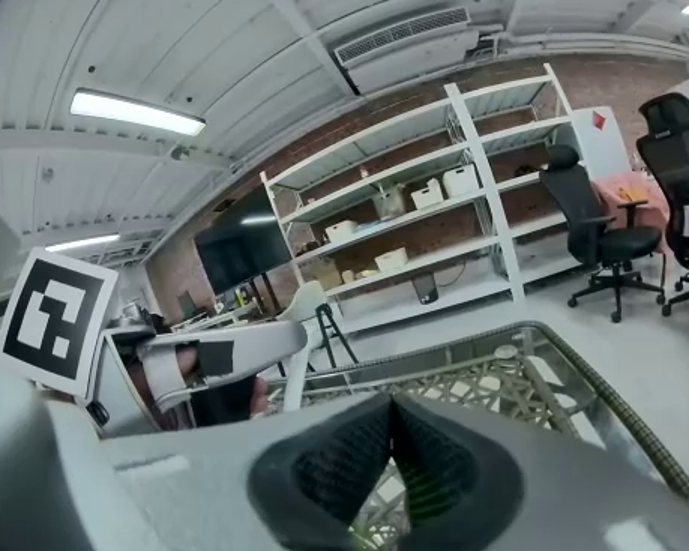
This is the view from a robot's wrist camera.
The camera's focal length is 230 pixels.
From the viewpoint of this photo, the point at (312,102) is 258.4 centimeters away.
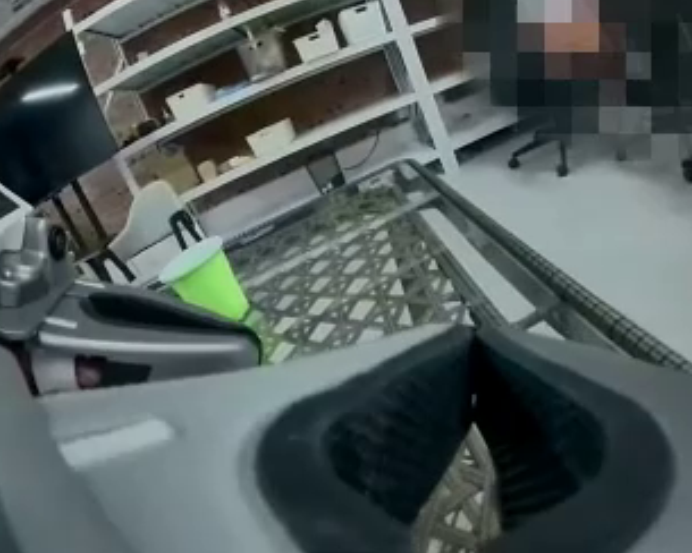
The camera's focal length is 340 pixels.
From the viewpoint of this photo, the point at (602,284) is 90.5 centimeters away.
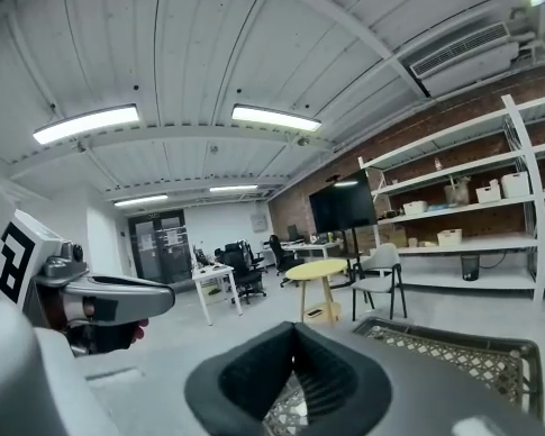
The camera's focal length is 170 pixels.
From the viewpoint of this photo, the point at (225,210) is 595.9 centimeters away.
